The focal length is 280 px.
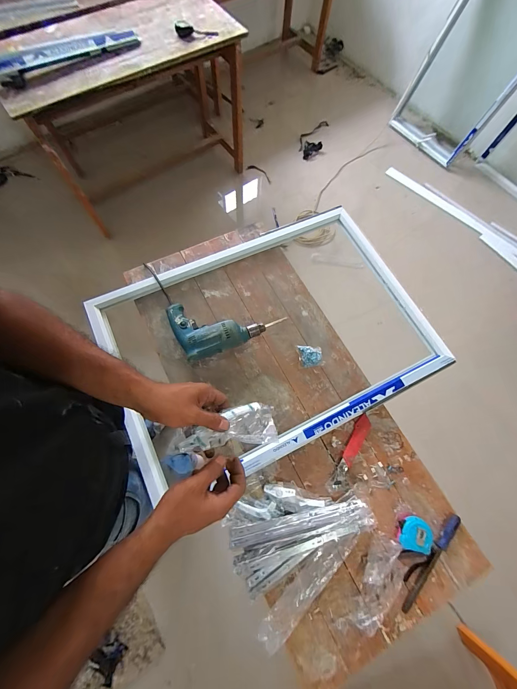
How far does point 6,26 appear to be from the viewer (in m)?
1.09

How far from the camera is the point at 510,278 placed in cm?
164.9

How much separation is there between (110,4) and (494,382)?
2.74 m

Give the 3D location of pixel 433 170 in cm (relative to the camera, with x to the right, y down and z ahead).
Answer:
(114.8, -113.8, 182.5)

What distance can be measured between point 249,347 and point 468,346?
1737mm

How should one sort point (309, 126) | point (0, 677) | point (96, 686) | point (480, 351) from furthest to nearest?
1. point (309, 126)
2. point (480, 351)
3. point (96, 686)
4. point (0, 677)

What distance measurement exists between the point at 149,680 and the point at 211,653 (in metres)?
0.23

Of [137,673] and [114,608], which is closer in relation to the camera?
[114,608]

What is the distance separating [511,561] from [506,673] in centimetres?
63.8

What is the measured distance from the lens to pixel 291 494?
24.71 inches

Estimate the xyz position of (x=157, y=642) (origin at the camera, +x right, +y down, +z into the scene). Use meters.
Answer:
(-0.377, 1.109, 1.037)

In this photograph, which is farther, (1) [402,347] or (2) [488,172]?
(2) [488,172]

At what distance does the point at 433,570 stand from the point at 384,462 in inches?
8.92

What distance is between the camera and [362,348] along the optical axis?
63.09 inches

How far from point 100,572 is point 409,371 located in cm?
73.4

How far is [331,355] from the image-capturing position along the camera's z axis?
77.1 centimetres

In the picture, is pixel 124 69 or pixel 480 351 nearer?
pixel 124 69

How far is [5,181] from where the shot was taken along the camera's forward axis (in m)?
1.73

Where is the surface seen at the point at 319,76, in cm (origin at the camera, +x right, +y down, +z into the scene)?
(46.2, -201.7, 209.7)

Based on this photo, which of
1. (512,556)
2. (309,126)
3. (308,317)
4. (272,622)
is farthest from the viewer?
(309,126)

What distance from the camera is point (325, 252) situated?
5.379 feet

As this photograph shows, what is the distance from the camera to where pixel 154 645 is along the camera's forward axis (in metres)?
1.03

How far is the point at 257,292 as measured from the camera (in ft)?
2.70
